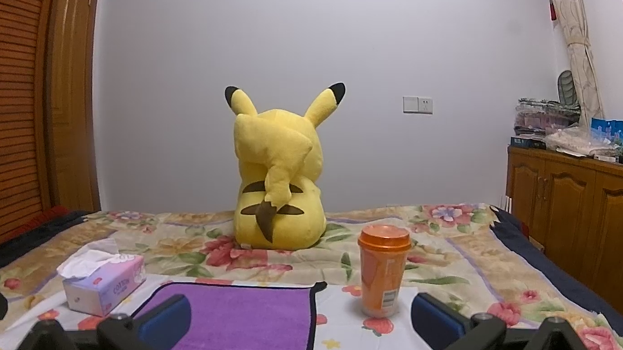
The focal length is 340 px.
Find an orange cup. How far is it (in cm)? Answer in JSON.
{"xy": [385, 246], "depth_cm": 45.9}
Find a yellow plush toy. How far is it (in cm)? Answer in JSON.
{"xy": [279, 212], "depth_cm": 79.5}
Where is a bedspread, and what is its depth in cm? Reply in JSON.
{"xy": [457, 261], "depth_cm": 72.5}
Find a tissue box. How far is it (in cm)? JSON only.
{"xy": [96, 293], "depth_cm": 45.4}
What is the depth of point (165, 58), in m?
1.659
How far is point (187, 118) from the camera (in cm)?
175.3
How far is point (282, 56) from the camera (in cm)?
164.2
